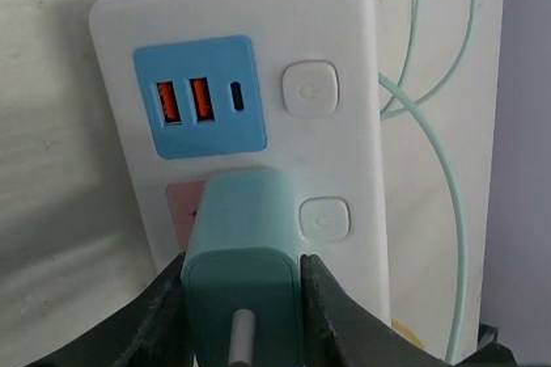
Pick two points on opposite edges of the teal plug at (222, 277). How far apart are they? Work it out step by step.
Actual size: about 2.6 cm
Edges: (182, 280), (297, 273)
Apparent size = sqrt((297 - 182)^2 + (280 - 273)^2) = 115 px
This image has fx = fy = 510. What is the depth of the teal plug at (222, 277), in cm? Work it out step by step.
Depth = focal length * actual size / apparent size = 510 * 2.6 / 115 = 11.5 cm
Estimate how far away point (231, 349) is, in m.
0.11
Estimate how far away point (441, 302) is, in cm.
49.1
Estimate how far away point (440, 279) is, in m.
0.48
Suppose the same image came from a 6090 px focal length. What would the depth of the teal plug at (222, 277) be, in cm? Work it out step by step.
Depth = focal length * actual size / apparent size = 6090 * 2.6 / 115 = 137.7 cm
